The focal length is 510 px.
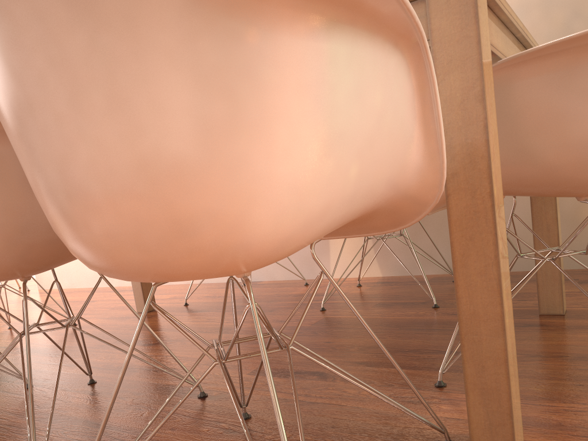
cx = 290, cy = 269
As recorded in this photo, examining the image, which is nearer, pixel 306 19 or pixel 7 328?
pixel 306 19

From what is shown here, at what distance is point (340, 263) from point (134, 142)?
2.43 meters

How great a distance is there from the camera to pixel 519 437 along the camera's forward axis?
890mm

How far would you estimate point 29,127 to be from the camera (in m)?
0.60

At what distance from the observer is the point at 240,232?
0.58 meters

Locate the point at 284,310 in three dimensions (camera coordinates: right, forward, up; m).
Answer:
(-0.03, 2.30, -0.19)

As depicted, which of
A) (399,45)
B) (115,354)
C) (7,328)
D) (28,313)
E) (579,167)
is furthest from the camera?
(28,313)

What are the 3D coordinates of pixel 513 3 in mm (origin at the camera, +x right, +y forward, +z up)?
(977, 2216, 1166)

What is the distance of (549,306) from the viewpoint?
166 cm

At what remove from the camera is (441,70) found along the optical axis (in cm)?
80

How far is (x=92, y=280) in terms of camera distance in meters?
4.20

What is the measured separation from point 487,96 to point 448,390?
0.69 meters

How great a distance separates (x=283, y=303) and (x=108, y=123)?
1963 mm

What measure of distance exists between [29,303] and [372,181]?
3.73 metres

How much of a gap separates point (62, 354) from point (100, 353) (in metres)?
0.88

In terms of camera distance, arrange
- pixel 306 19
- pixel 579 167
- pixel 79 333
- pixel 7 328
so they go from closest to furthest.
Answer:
pixel 306 19, pixel 579 167, pixel 79 333, pixel 7 328

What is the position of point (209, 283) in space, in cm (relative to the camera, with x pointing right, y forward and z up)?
(-55, 347, -10)

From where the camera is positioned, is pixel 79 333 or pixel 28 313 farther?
pixel 28 313

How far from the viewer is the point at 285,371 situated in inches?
58.9

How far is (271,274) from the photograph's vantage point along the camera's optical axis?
3.20 meters

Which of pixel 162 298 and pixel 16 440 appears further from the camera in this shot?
pixel 162 298

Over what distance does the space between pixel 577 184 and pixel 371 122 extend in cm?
63

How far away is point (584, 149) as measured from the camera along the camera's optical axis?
3.27ft
